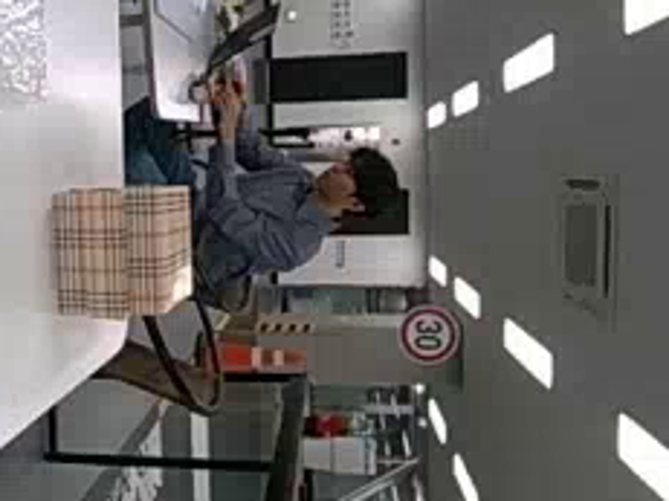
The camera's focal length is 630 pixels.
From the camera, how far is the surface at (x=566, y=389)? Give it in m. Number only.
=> 4.79
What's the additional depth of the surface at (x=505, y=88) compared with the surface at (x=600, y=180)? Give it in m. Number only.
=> 1.68
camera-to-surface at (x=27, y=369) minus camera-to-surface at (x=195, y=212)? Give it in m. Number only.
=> -1.58
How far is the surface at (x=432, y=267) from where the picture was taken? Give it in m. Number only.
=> 9.01
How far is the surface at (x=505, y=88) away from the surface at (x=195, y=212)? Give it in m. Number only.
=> 4.45
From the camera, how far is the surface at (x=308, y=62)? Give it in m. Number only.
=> 8.44
